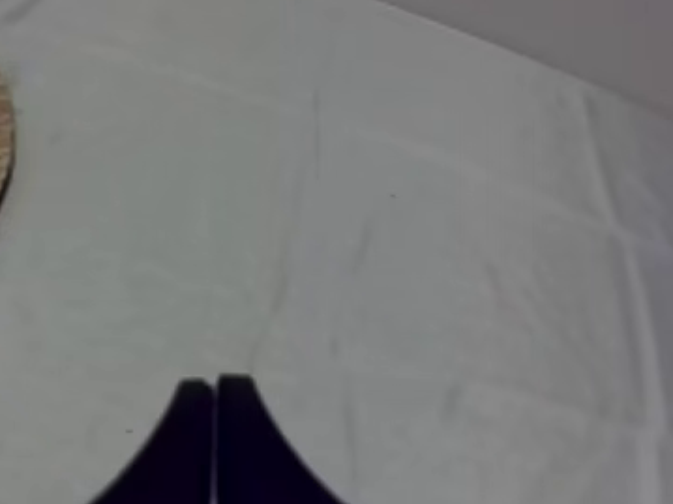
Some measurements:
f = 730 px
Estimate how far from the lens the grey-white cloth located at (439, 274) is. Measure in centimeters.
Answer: 39.4
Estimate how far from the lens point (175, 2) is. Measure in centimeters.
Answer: 50.7
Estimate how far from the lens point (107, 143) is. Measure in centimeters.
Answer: 38.3
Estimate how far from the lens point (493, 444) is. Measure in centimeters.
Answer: 32.9
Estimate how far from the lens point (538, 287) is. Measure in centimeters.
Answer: 41.5
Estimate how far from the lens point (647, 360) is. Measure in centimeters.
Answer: 40.3
